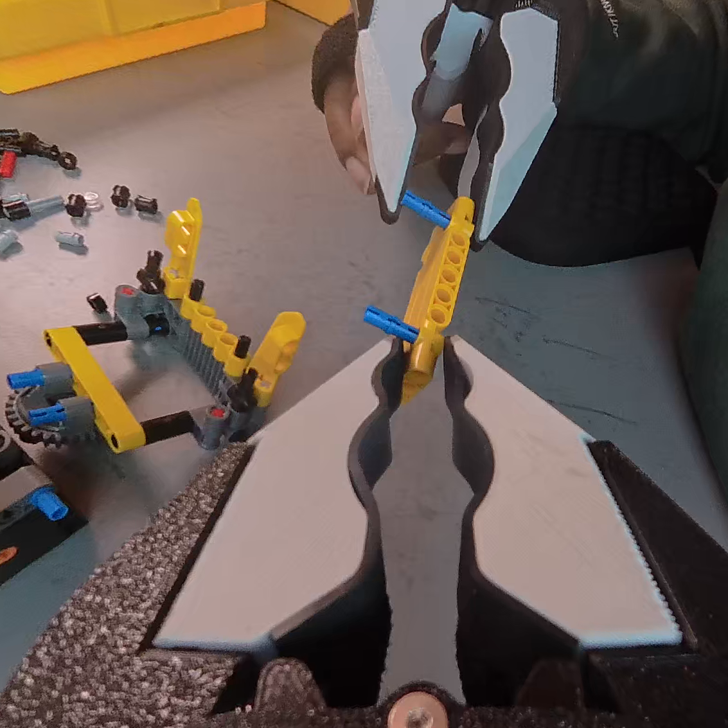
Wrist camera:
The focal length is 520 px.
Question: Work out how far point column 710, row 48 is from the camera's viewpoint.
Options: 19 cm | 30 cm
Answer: 30 cm

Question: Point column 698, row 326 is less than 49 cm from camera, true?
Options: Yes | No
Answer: Yes

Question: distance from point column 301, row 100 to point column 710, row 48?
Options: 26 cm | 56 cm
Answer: 26 cm

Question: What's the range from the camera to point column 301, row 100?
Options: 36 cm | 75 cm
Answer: 36 cm

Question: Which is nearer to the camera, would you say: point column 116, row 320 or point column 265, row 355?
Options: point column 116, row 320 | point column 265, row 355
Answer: point column 265, row 355

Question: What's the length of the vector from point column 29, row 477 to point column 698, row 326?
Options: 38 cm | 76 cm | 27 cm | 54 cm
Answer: 27 cm

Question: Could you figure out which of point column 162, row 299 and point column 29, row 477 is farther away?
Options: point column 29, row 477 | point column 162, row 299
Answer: point column 162, row 299

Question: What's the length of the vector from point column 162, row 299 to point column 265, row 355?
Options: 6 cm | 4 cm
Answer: 6 cm

